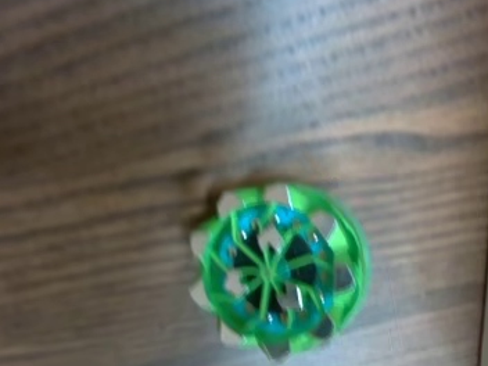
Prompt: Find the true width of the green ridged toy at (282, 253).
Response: 49 mm

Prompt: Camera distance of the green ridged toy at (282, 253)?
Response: 127 mm

